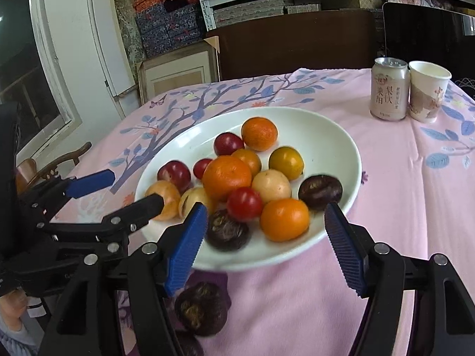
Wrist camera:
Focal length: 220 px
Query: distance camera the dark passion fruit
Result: 122mm.
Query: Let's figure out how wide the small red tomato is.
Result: 29mm.
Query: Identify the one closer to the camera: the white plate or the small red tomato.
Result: The small red tomato.
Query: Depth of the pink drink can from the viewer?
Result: 276mm.
